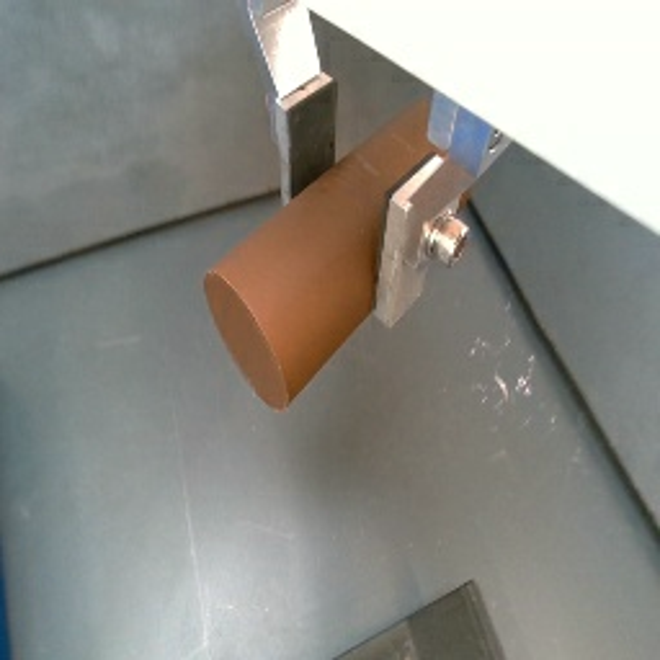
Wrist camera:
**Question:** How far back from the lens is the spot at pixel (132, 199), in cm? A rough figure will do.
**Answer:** 31 centimeters

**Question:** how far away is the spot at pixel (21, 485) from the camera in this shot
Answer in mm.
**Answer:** 239 millimeters

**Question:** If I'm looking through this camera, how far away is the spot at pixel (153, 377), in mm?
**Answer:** 269 millimeters

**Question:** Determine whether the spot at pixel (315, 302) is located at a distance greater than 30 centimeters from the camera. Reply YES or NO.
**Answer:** NO

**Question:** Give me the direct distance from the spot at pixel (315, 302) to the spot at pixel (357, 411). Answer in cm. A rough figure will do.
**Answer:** 14 centimeters

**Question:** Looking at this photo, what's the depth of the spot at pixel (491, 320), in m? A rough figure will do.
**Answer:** 0.29 meters

